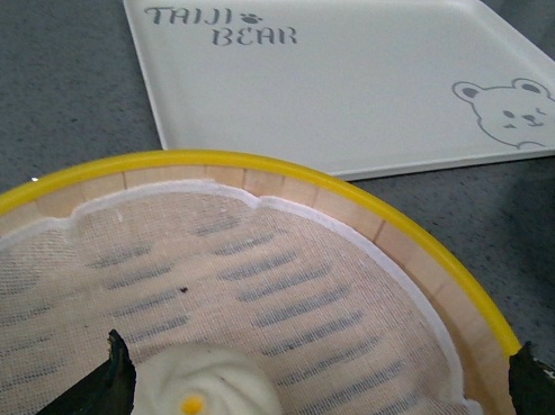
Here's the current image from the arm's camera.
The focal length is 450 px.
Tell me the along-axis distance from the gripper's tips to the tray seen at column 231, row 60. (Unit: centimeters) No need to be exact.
Around 32 centimeters forward.
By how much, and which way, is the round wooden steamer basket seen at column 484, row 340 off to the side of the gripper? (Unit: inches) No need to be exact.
Estimate: 3 inches right.
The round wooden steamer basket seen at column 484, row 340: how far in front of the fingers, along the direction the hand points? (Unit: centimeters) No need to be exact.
About 5 centimeters.
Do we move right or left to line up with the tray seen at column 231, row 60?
That's left.
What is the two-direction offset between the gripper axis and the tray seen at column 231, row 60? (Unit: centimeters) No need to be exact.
Move 5 centimeters left and 4 centimeters up.
